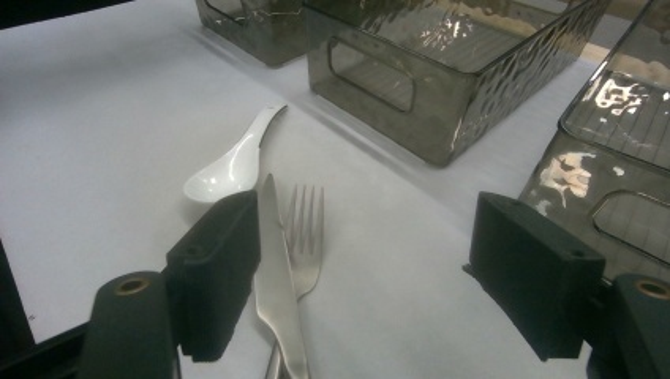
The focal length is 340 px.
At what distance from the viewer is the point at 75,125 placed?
283 mm

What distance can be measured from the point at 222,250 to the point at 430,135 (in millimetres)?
195

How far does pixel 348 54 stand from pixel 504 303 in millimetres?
215

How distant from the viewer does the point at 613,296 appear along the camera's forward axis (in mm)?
63

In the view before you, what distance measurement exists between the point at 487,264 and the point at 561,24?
0.829 ft

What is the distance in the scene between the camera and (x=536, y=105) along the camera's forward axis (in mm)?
305

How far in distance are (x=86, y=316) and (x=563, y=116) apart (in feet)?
0.862

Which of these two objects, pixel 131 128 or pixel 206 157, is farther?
pixel 131 128

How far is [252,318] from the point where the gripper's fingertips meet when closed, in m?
0.102

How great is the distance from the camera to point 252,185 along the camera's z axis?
233 mm

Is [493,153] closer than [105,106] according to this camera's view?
Yes

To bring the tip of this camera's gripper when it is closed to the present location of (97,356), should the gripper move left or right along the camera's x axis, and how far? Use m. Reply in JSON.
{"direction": "left", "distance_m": 0.042}

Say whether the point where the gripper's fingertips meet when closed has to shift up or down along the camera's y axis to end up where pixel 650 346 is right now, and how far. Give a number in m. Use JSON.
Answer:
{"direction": "down", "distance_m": 0.016}

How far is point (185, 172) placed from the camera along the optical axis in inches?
9.77

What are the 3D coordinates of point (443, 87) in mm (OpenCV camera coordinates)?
(66, -62, 207)

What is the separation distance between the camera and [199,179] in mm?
232

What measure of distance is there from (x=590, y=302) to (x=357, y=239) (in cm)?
14.7

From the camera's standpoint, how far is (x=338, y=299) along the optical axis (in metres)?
0.185

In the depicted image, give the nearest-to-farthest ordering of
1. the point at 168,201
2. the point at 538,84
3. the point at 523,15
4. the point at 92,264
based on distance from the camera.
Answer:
1. the point at 92,264
2. the point at 168,201
3. the point at 538,84
4. the point at 523,15

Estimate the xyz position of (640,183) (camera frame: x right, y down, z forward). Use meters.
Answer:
(0.135, -0.003, 0.150)

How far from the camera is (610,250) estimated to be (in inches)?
6.97

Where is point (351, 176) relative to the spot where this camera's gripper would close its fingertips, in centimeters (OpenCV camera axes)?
(0.3, -1.6, 13.5)

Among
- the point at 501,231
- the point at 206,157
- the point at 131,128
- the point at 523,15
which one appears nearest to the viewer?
the point at 501,231

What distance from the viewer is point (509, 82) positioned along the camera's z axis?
24.4 centimetres

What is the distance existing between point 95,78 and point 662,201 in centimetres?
43.3

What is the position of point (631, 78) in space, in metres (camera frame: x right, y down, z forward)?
(0.291, -0.109, 0.334)

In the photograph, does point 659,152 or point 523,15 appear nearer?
point 659,152
